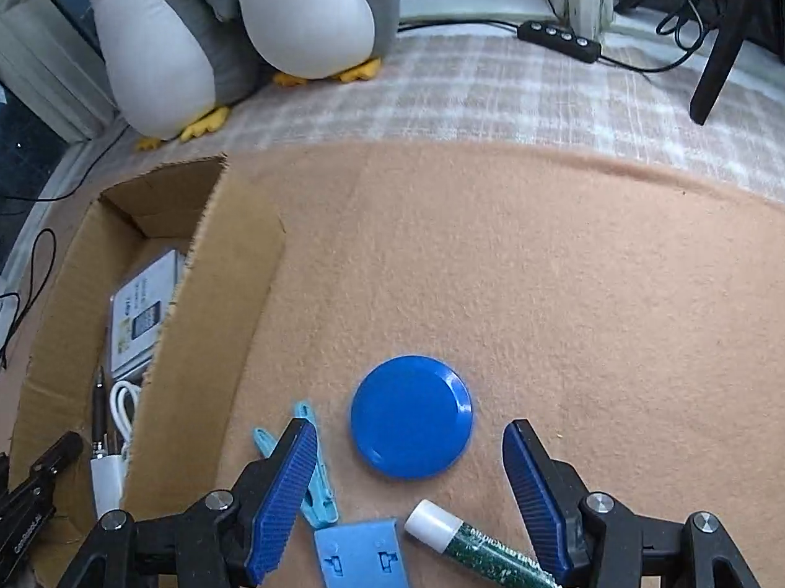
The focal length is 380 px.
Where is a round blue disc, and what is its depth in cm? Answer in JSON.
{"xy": [411, 407], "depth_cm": 14.8}
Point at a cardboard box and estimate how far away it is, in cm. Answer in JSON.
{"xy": [191, 206], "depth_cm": 20.2}
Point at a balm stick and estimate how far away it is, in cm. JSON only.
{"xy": [432, 525], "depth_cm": 12.8}
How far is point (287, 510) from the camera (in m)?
0.08
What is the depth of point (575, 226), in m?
0.17
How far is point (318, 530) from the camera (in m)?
0.14
